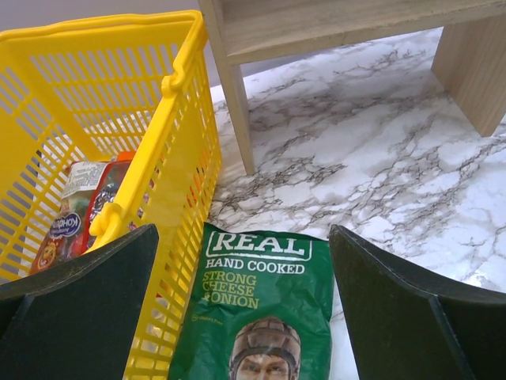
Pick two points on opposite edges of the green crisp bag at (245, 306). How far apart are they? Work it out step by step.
Actual size: about 16.5 cm
Opposite edges: (189, 302), (330, 314)
Apparent size = sqrt((330 - 189)^2 + (314 - 302)^2) = 142 px
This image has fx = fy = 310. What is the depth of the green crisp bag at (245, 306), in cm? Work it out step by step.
Distance = focal length * actual size / apparent size = 310 * 16.5 / 142 = 36.0 cm
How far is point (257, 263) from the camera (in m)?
0.38
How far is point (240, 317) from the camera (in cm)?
34.9
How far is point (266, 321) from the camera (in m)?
0.34
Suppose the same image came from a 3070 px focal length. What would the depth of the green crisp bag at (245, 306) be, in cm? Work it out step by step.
Distance = focal length * actual size / apparent size = 3070 * 16.5 / 142 = 356.7 cm
